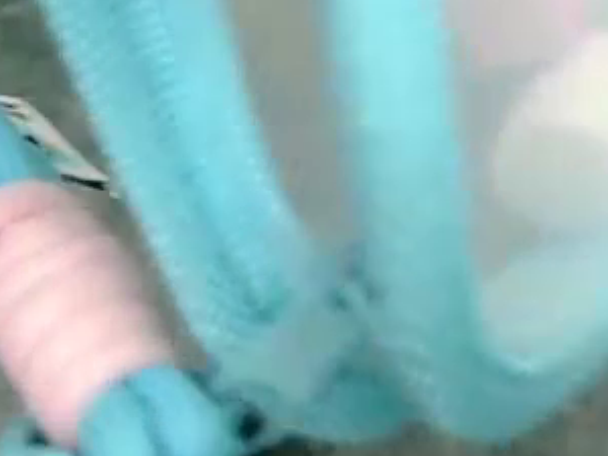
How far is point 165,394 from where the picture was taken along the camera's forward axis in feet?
0.314

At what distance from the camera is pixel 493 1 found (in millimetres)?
180

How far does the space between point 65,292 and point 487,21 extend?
11.2cm

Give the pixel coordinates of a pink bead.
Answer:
[55, 292]

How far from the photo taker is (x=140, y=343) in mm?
98

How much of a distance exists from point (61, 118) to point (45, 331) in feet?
0.244

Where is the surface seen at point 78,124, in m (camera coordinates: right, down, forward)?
(-0.039, -0.018, 0.165)

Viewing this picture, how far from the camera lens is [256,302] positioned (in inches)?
4.11

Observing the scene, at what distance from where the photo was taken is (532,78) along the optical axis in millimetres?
177

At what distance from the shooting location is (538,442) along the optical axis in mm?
193

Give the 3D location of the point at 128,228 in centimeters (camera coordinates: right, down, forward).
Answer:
(-3.1, 0.0, 16.6)

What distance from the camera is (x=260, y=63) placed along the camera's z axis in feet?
0.544

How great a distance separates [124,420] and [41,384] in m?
0.010

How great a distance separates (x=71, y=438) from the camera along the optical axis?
3.76 inches
